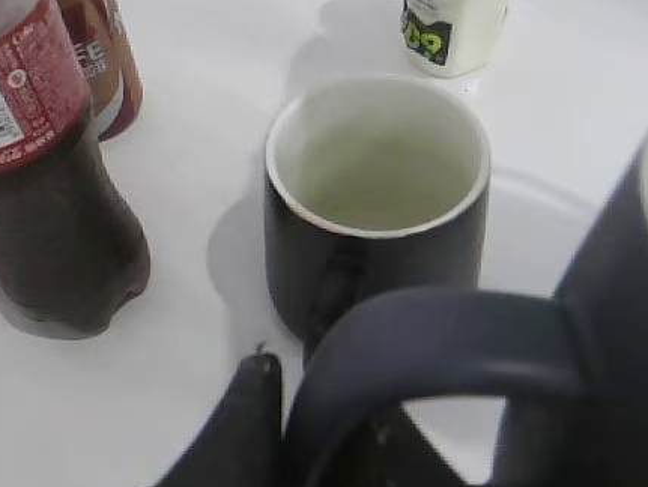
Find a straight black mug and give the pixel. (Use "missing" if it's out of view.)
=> 379,200
